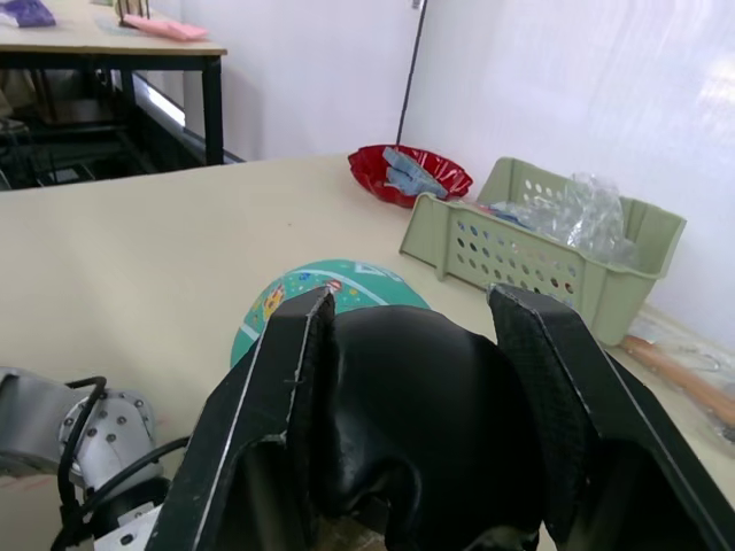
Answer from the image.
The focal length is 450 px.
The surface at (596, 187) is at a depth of 62.9 cm.
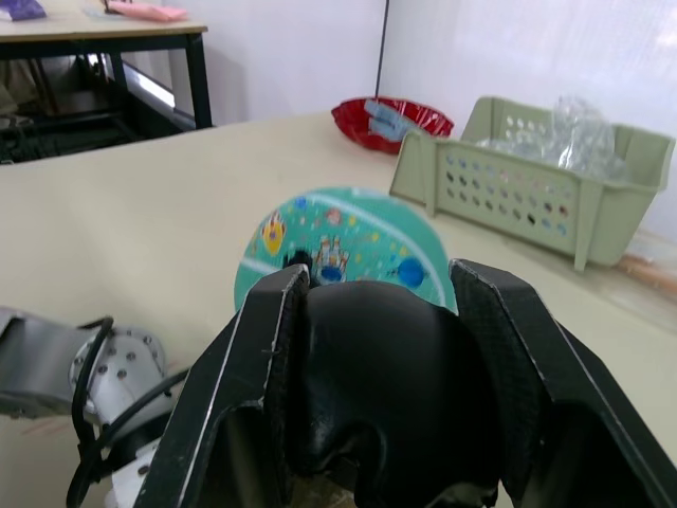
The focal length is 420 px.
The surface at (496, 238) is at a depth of 55.6 cm.
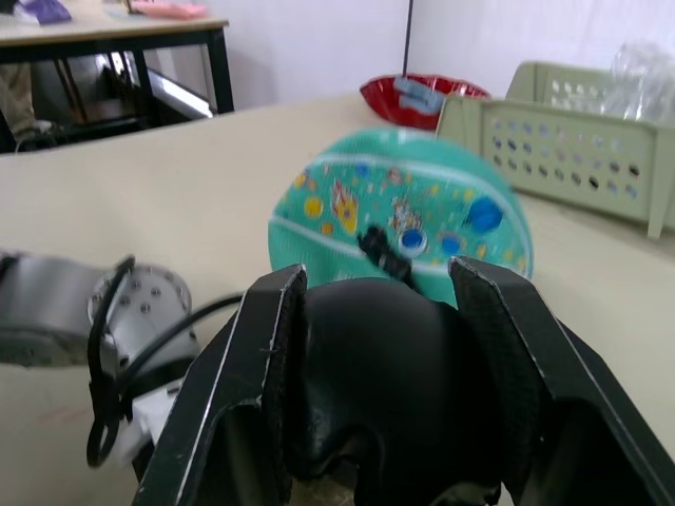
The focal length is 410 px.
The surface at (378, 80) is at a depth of 82.4 cm.
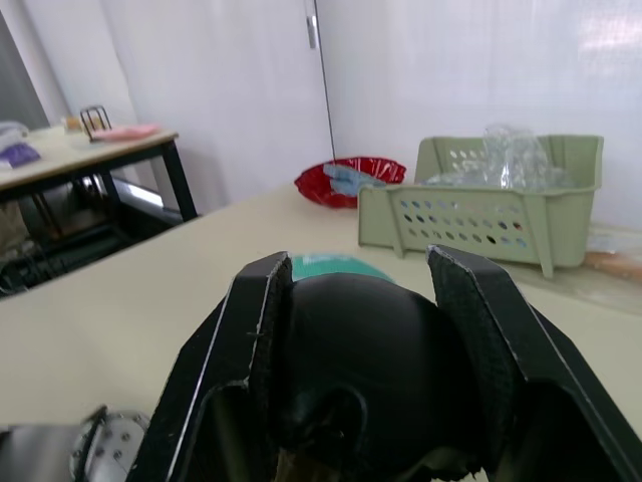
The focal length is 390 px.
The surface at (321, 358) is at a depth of 6.6 cm.
